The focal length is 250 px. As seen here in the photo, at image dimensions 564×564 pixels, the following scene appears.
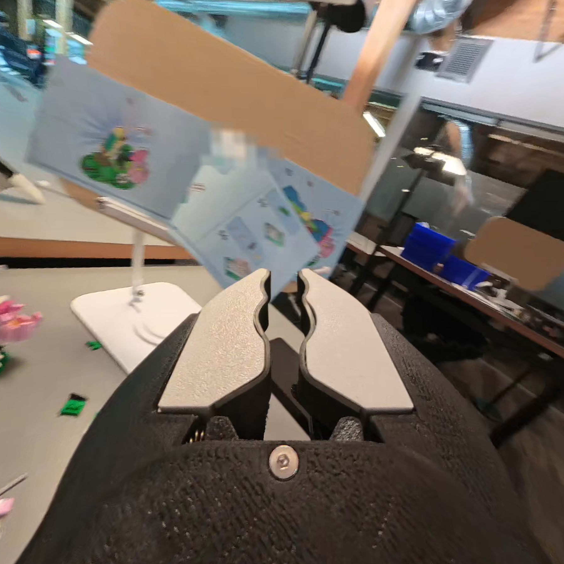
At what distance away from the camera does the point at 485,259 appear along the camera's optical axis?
3.928ft

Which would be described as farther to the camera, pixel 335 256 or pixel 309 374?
pixel 335 256

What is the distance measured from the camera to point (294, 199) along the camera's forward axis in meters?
0.31

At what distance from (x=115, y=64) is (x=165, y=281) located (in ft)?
1.06

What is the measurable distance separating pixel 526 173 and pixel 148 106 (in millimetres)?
4126

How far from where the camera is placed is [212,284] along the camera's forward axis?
56.6 cm

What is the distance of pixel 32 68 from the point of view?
9.324 ft

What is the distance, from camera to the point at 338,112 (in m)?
0.30

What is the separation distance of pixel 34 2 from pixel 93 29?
737.8 centimetres

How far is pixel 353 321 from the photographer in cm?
9.1

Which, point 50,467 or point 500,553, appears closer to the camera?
point 500,553

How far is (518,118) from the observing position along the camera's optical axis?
104.79 inches

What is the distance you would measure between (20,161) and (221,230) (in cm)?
67.2

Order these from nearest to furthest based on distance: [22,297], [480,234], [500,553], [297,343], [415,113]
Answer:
[500,553] < [22,297] < [297,343] < [480,234] < [415,113]

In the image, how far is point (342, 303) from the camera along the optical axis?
10.0 cm

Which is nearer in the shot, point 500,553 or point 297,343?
point 500,553

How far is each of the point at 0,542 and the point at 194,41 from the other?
1.532 feet

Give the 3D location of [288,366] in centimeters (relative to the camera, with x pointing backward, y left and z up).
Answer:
(-43.5, -1.1, -14.8)

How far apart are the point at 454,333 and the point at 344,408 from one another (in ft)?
5.08

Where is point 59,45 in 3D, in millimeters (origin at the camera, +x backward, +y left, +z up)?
(-4637, 3941, 4170)

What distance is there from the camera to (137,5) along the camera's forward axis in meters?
0.28

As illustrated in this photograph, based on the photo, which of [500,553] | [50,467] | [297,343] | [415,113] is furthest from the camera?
[415,113]

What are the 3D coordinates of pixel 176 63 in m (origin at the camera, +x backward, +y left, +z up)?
(-0.290, 0.118, 0.244)
